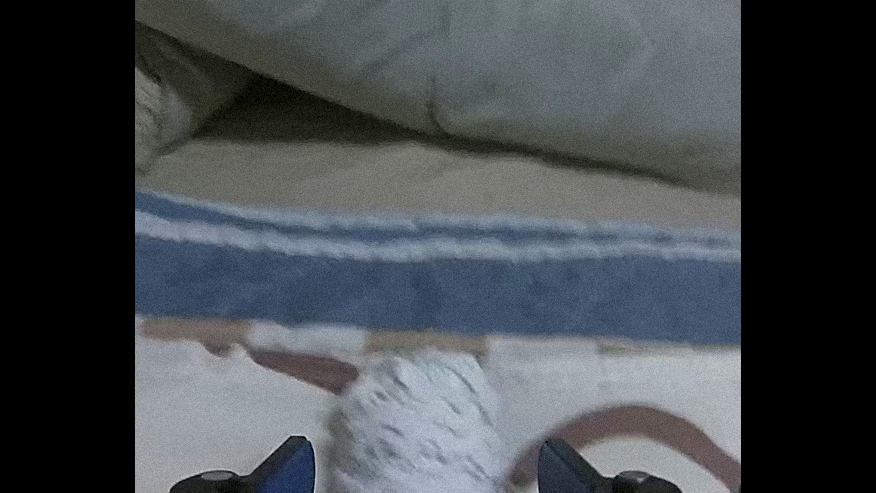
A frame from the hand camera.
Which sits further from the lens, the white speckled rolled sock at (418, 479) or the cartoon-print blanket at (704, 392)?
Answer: the cartoon-print blanket
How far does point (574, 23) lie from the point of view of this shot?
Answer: about 0.316 m
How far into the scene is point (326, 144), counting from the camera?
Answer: about 0.344 m
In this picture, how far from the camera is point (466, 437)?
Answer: about 0.153 m
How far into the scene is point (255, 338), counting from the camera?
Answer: about 0.191 m
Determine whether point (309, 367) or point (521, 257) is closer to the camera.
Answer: point (309, 367)
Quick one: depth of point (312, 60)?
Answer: about 0.289 m
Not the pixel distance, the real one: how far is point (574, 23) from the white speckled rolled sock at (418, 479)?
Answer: about 0.271 m
